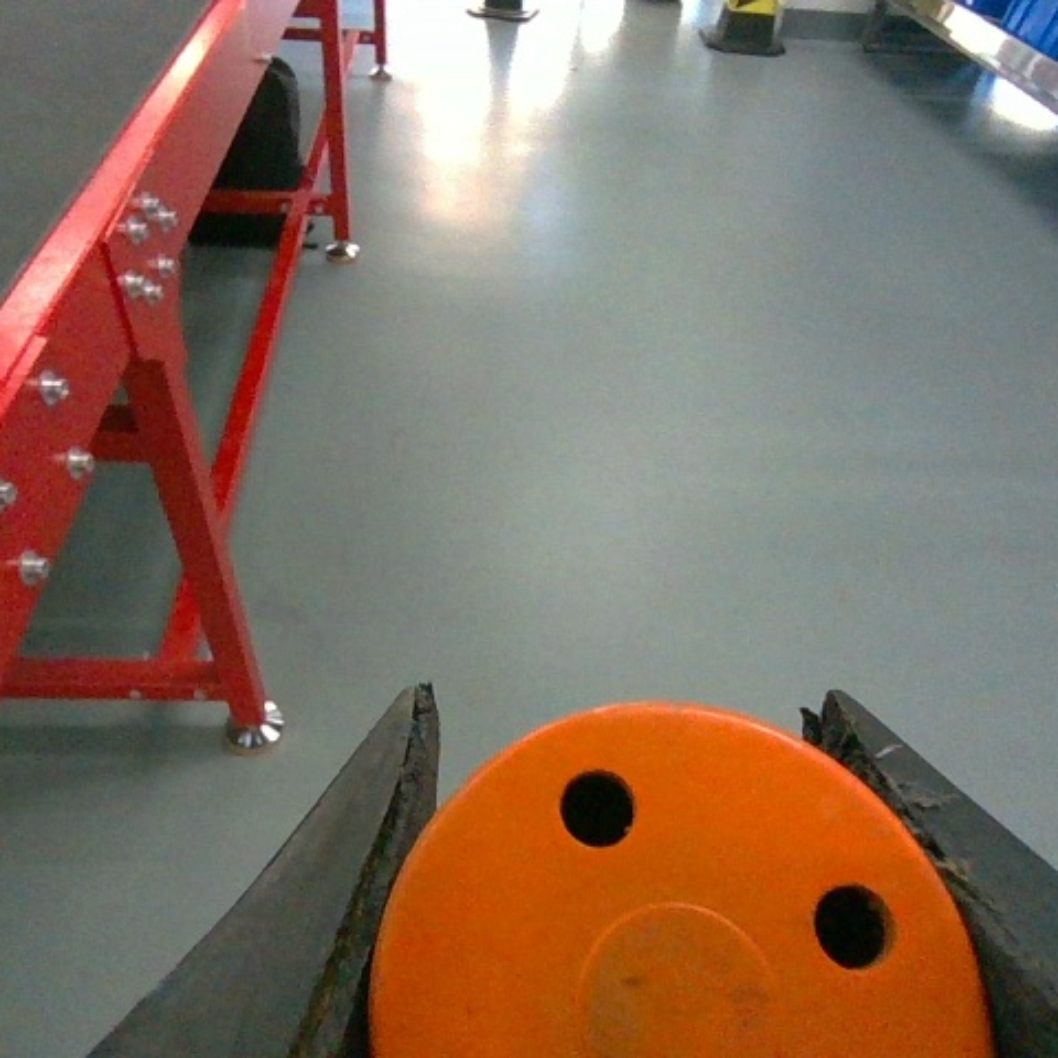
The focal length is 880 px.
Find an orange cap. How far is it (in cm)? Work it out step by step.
Pixel: (679, 904)
Endpoints: (397, 880), (942, 880)
Span in pixels = 942 − 397 = 545 px
Actual span ≈ 4.2 cm
Distance from the camera = focal length × actual span ÷ span in pixels = 880 × 4.2 ÷ 545 = 6.8 cm
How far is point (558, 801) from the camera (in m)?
0.070
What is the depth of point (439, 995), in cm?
6.5
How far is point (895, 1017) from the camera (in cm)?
6.3
